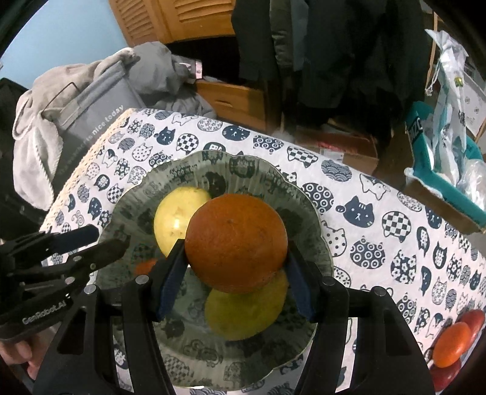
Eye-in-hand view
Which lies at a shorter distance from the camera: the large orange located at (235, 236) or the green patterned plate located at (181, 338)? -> the large orange
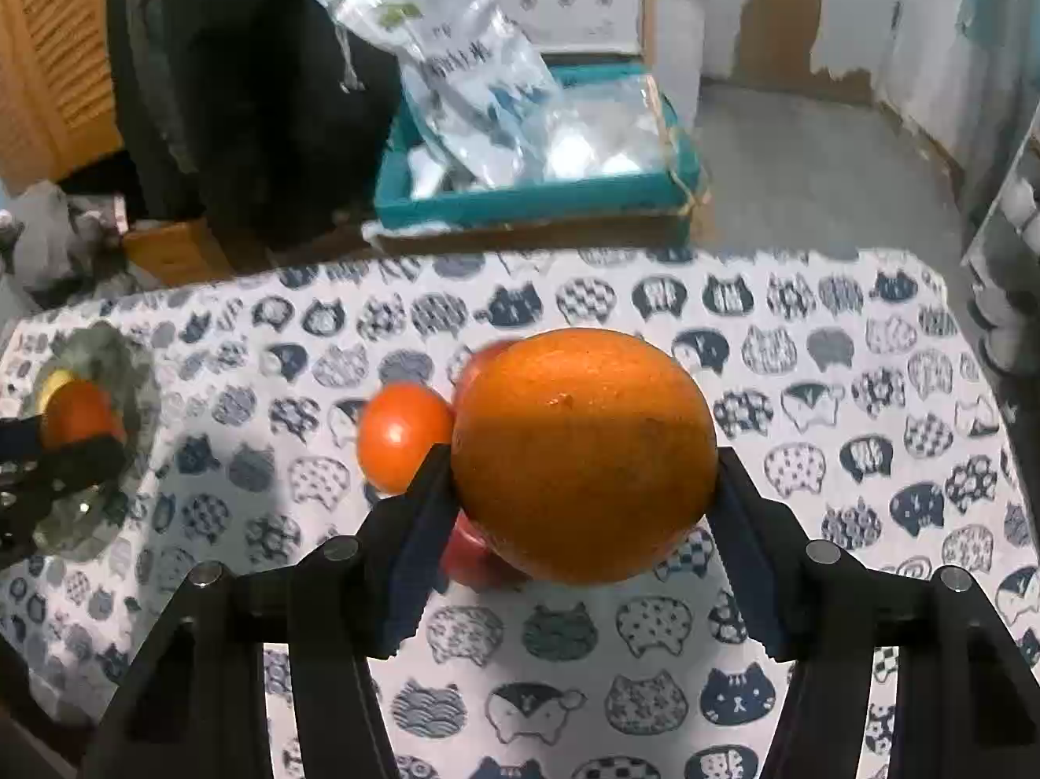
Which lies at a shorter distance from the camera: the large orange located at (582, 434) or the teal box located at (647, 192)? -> the large orange
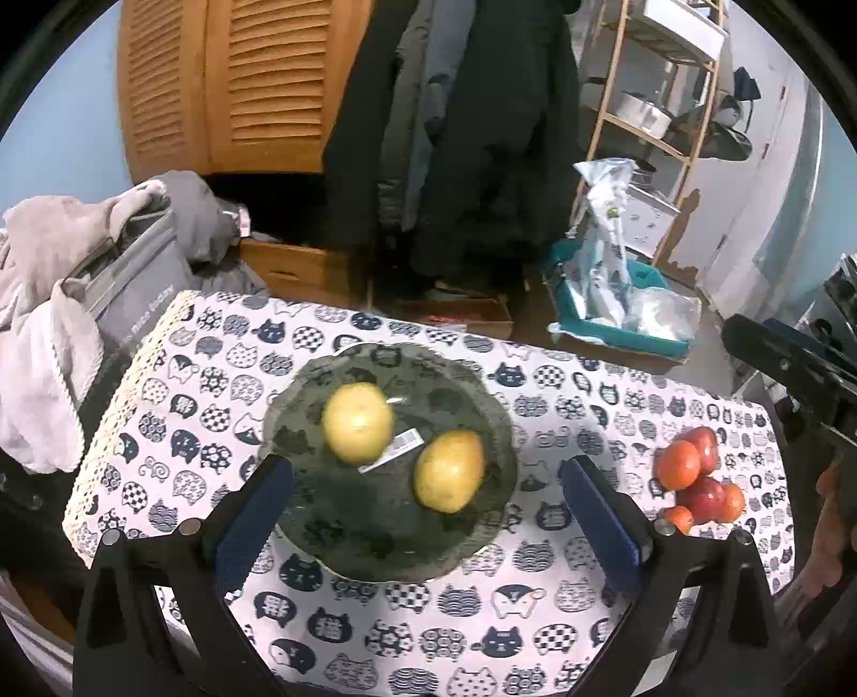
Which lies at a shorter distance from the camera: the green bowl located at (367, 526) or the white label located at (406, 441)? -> the green bowl
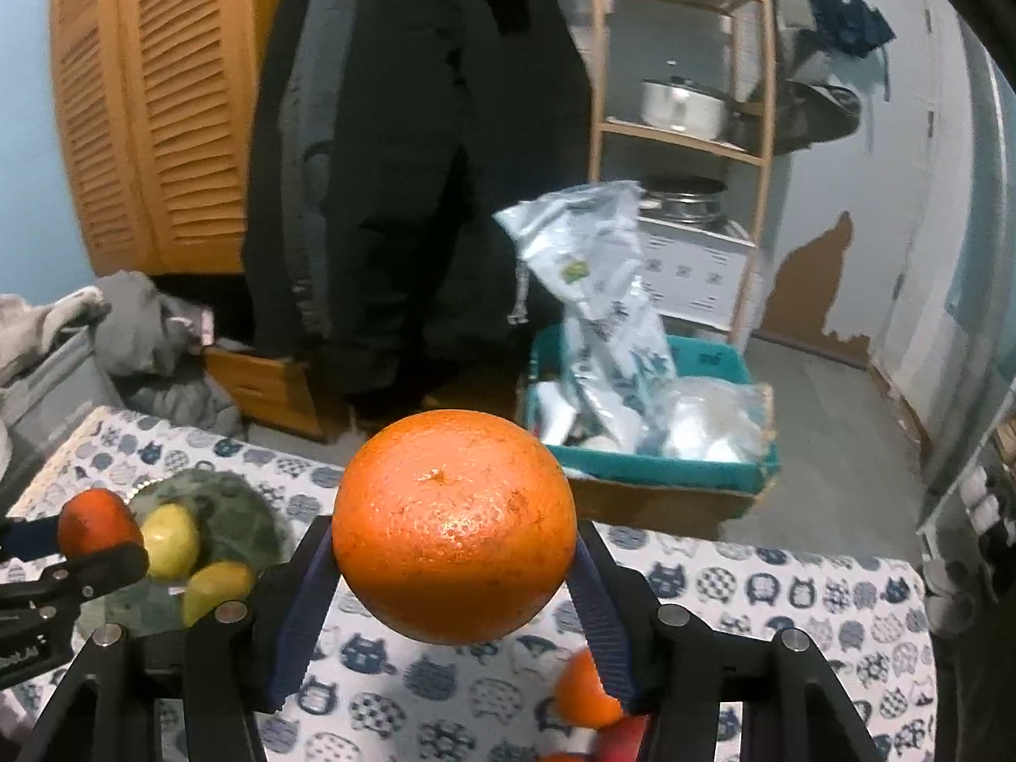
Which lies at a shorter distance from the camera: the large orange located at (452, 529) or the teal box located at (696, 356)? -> the large orange
